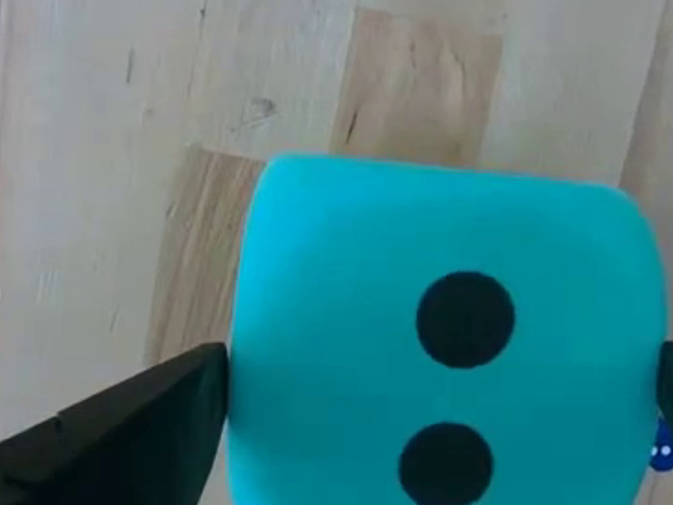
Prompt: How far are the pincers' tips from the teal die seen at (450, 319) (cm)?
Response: 1.1 cm.

